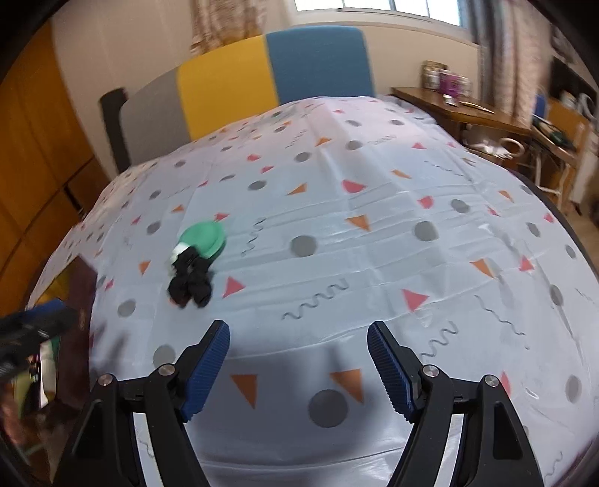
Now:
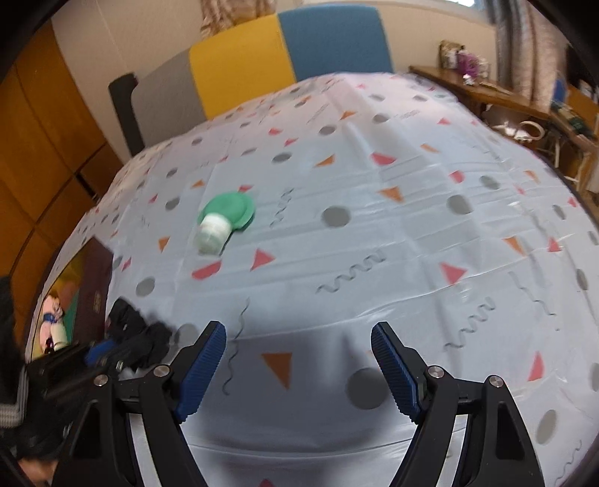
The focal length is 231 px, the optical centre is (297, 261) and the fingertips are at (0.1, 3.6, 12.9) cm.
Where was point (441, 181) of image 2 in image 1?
[409, 208]
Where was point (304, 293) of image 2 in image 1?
[270, 320]
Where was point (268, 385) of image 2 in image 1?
[237, 403]
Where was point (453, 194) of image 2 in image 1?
[420, 221]
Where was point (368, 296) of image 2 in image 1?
[330, 323]
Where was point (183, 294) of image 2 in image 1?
[161, 317]
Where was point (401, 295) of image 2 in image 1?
[361, 321]
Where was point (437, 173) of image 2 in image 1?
[405, 200]
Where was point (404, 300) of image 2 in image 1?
[364, 327]
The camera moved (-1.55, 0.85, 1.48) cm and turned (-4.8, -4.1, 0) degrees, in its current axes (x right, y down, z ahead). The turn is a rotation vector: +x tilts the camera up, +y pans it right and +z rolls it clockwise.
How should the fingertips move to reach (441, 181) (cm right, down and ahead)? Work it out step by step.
Same point in image 1: (409, 208)
Lens distortion: too large to triangulate
Depth ≈ 22.2 cm
Right of the camera ≈ 16.9 cm
Down from the camera ≈ -9.4 cm
From the fingertips = (right, down, depth) - fingertips = (16.9, -9.4, 22.2) - (0.1, 3.6, 12.9) = (16.8, -13.0, 9.3) cm
Between the fingers? no
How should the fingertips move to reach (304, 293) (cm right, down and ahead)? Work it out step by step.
Same point in image 1: (270, 320)
Lens distortion: small
Without the rotation = (270, 320) rotated by (4.8, 4.1, 0) degrees = (287, 299)
Shift in x = 287 - 304 = -17 px
Pixels from centre = 287 - 297 = -10 px
Depth = (focal length * move right - pixels from centre * move ahead) / shift = (231 * (-1.55) - (-10) * 1.48) / (-17) = (-358.05 - (-14.8)) / (-17) = -343.25 / (-17) = 20.2 cm
Right of the camera = (x - centre x) * depth / focal length = (304 - 297) * 20.2 / 231 = 0.6 cm
Down from the camera = (y - centre y) * depth / focal length = (293 - 261) * 20.2 / 231 = 2.8 cm
From the fingertips = (right, down, depth) - fingertips = (0.6, 2.8, 20.2) - (0.1, 3.6, 12.9) = (0.5, -0.8, 7.3) cm
Between the fingers? no
